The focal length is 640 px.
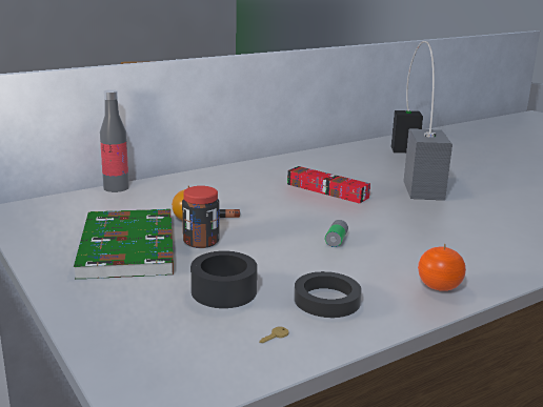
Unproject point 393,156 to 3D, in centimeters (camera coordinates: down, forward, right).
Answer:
(-13.1, 178.5, 33.5)

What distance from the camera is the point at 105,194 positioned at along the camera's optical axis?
57.08 inches

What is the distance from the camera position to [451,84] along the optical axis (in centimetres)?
211.7

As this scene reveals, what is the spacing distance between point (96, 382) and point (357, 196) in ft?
2.579

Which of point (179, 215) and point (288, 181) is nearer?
point (179, 215)

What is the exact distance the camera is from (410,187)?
4.830 ft

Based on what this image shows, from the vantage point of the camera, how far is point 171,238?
1178 millimetres

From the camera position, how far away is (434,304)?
103.5 centimetres

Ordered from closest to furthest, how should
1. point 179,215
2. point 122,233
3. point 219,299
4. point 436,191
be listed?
point 219,299 < point 122,233 < point 179,215 < point 436,191

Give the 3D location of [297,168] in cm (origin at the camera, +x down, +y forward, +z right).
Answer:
(-8.4, 154.2, 6.2)

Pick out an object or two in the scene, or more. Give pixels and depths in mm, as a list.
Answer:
- bottle (114, 146): 1422 mm
- jar (200, 217): 1169 mm
- book (125, 244): 1146 mm

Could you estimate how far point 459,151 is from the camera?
1839mm

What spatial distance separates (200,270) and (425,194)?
0.662 metres

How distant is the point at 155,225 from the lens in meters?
1.230

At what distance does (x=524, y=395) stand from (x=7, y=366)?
5.334 feet

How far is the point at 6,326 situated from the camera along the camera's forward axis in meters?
1.506

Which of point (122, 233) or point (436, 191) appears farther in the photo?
point (436, 191)

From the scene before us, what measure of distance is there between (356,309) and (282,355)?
0.560 feet
